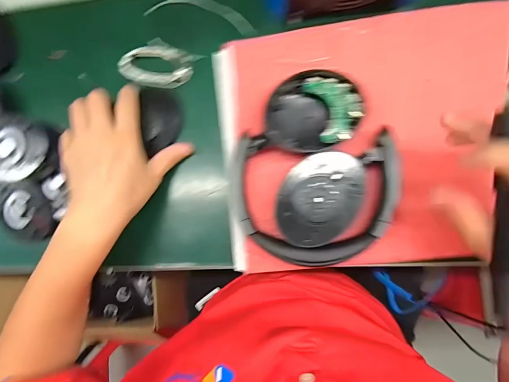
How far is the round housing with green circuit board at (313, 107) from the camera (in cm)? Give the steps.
Edges: (265, 111), (364, 111)
True size ≈ 9.3 cm
Size in the image = 364 - 265 = 99 px
Focal length ≈ 310 px
Depth = focal length · true size / size in the image = 310 · 9.3 / 99 = 29.1 cm
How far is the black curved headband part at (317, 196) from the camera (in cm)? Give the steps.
Edges: (231, 196), (400, 196)
True size ≈ 16.0 cm
Size in the image = 400 - 231 = 169 px
Depth = focal length · true size / size in the image = 310 · 16.0 / 169 = 29.3 cm
